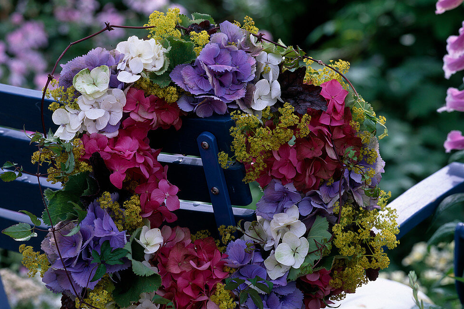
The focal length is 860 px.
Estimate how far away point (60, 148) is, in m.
0.818
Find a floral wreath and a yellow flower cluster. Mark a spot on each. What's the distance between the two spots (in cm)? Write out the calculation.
Floral wreath: at (142, 200), depth ≈ 82.6 cm
Yellow flower cluster: at (264, 137), depth ≈ 82.0 cm
Difference across the image ≈ 13.3 cm
Depth difference = 82.6 − 82.0 = 0.6 cm
Total distance = √(difference across the image² + depth difference²) = √(13.3² + 0.6²) = 13.3 cm
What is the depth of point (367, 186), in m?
0.858
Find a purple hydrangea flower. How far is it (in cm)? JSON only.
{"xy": [218, 70], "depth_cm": 81.7}
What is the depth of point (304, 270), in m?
0.826
